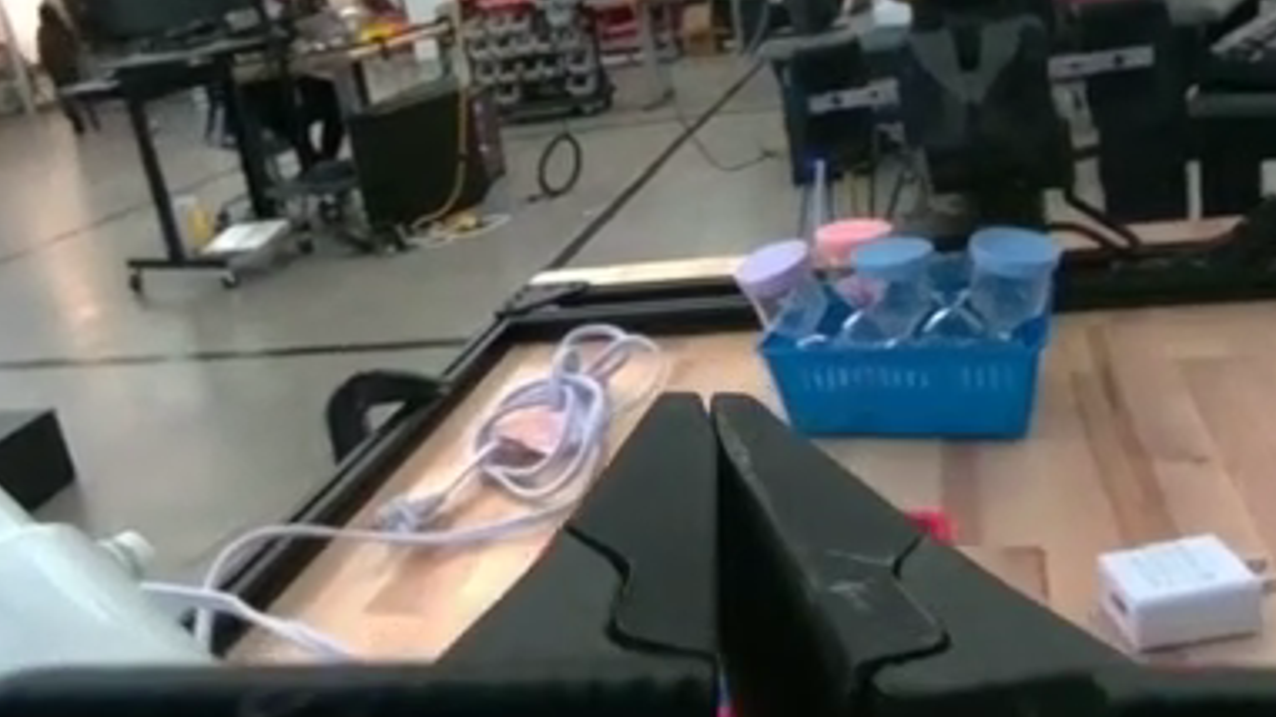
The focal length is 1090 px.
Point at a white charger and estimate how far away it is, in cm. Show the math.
Pixel: (1187, 591)
Opposite edges: (1179, 542), (1195, 641)
Size in the image = sqrt((1195 - 1179)^2 + (641 - 542)^2) = 100 px
Physical size: about 3.6 cm
Distance from the camera = focal length * physical size / size in the image = 1090 * 3.6 / 100 = 39.2 cm
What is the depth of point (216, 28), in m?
3.922
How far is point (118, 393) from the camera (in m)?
3.354
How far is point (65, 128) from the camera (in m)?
5.840
